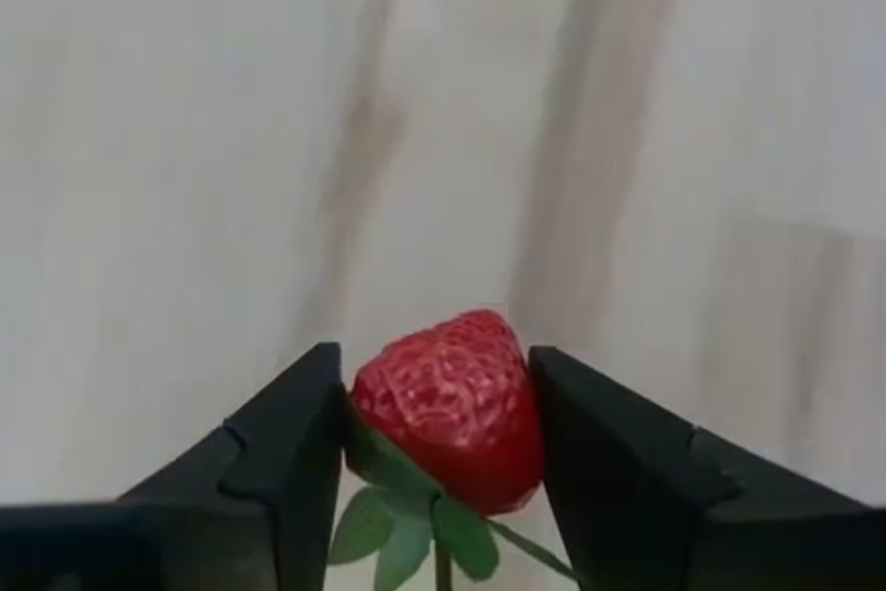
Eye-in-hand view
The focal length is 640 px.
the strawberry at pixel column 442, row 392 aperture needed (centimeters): 2.1
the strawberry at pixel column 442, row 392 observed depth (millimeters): 89
